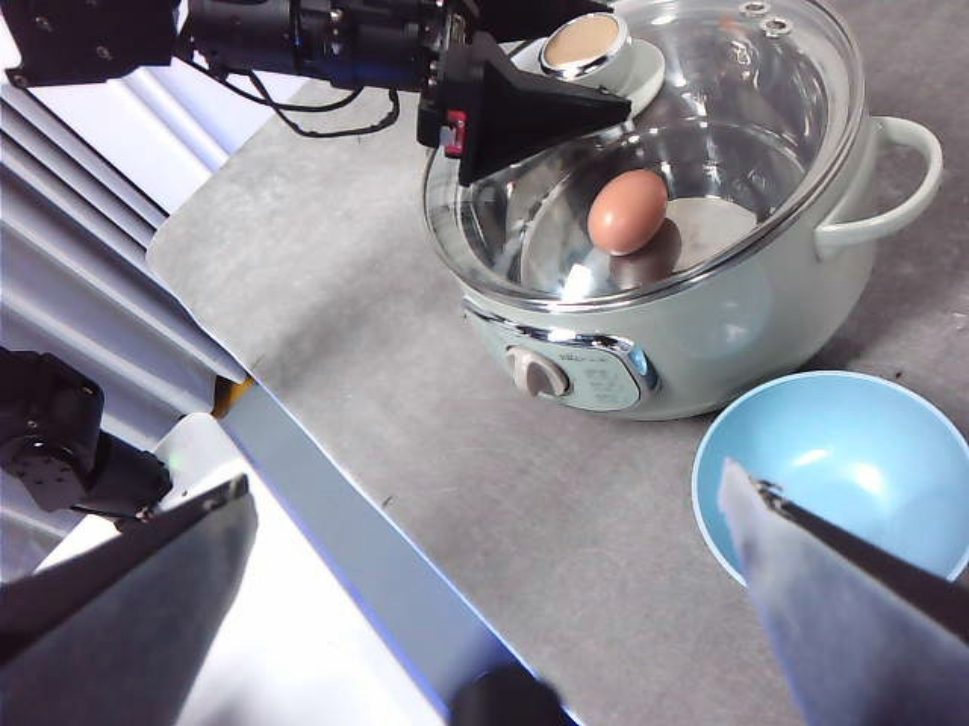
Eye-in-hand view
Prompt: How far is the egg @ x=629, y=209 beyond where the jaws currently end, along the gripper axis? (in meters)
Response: 0.301 meters

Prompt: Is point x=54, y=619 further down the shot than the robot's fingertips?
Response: Yes

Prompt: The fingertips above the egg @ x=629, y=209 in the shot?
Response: No

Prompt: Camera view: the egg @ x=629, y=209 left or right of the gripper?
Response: Right

